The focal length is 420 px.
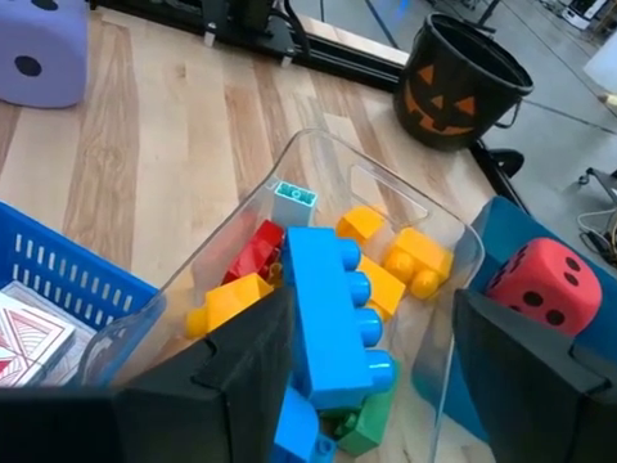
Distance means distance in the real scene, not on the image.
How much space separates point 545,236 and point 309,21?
53.8 centimetres

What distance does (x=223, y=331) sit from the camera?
78mm

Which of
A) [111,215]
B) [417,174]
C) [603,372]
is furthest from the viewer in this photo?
[417,174]

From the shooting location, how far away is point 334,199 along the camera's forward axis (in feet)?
1.371

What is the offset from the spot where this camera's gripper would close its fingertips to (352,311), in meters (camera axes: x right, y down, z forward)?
(0.012, 0.034, 0.168)

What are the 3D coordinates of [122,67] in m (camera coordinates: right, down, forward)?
(-0.197, -0.175, 0.457)

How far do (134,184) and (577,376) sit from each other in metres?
0.361

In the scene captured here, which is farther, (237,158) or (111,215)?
(237,158)

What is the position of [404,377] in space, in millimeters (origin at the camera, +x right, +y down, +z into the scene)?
(80, 122, 341)

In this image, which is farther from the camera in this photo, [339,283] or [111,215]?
[111,215]

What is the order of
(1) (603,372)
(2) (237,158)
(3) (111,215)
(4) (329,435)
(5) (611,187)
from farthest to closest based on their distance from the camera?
(5) (611,187)
(2) (237,158)
(3) (111,215)
(4) (329,435)
(1) (603,372)

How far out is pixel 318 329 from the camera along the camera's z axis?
0.262 m

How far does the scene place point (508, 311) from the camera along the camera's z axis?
8.6 centimetres

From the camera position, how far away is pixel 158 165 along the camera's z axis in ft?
1.270

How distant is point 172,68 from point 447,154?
403mm

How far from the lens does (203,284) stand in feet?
0.972

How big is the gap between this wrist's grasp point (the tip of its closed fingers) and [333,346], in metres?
0.157

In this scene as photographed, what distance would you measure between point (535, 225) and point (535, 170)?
3.033 meters

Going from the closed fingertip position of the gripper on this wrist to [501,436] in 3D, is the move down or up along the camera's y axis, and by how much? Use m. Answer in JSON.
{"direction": "down", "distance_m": 0.021}

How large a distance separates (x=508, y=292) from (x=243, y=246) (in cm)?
26.7

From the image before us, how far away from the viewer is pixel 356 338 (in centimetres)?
26.3

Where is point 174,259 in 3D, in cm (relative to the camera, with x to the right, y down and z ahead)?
(-10.4, 2.1, 33.0)

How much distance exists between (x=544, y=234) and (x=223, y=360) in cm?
49.1

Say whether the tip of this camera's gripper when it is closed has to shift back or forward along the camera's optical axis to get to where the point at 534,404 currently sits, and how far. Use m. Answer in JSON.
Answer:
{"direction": "back", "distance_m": 0.041}

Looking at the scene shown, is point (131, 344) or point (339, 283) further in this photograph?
point (339, 283)

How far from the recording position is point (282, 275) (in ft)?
1.021

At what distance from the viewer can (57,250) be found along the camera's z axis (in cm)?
24.5
